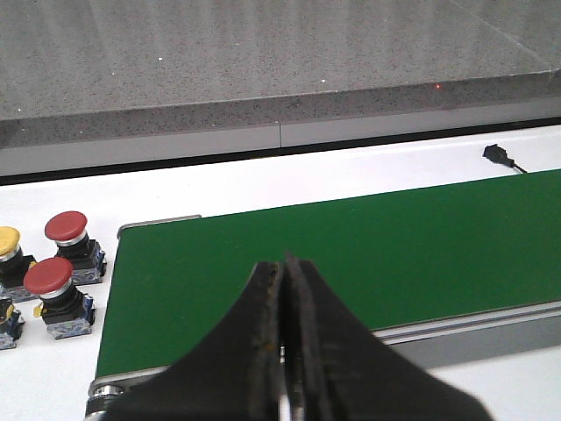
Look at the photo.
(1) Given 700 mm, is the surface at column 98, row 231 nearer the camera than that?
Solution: Yes.
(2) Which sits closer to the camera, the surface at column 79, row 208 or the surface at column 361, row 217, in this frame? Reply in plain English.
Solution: Looking at the surface at column 79, row 208 and the surface at column 361, row 217, the camera sits closer to the surface at column 361, row 217.
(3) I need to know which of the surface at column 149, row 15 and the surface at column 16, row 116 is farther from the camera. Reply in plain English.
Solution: In terms of distance to the camera, between the surface at column 149, row 15 and the surface at column 16, row 116 the larger belongs to the surface at column 149, row 15.
